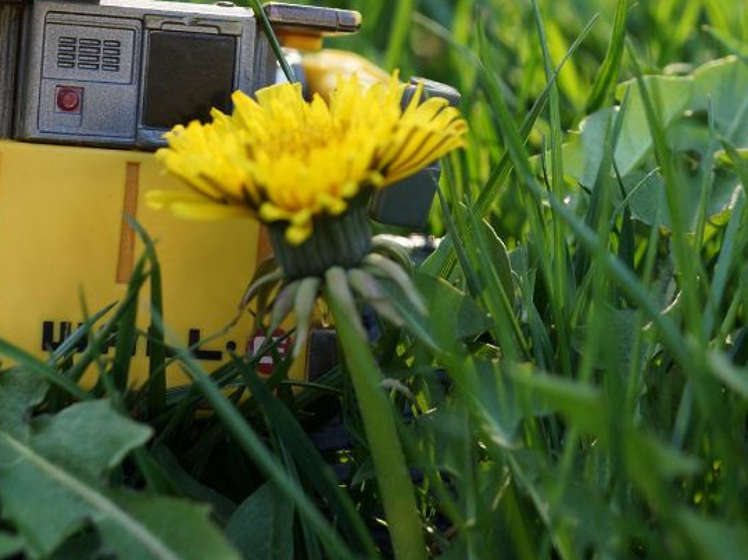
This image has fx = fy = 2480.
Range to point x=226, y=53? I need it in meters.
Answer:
0.302
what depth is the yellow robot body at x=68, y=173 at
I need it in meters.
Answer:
0.297
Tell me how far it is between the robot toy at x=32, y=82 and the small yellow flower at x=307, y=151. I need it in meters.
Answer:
0.045
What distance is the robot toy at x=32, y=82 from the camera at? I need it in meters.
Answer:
0.298
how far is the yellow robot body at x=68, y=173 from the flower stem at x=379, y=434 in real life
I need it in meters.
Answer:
0.056
